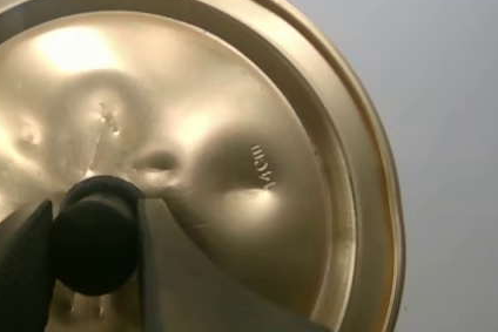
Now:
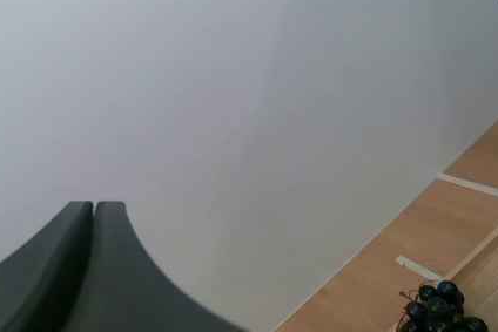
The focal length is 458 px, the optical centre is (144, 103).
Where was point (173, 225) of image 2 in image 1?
out of view
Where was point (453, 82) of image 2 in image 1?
out of view
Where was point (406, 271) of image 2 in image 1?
out of view
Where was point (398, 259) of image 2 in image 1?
out of view
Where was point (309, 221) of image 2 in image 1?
out of view
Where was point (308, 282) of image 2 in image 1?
out of view
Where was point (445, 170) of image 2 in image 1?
out of view
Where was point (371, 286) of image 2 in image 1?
out of view
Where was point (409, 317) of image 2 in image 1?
out of view
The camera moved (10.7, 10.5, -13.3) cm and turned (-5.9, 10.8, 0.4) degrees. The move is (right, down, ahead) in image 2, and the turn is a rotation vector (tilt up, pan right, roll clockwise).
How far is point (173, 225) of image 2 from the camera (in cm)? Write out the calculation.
In image 1: out of view, so can't triangulate
Depth by eye: about 63.3 cm
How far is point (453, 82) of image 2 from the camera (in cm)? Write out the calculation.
In image 1: out of view, so can't triangulate
Depth by eye: about 73.0 cm
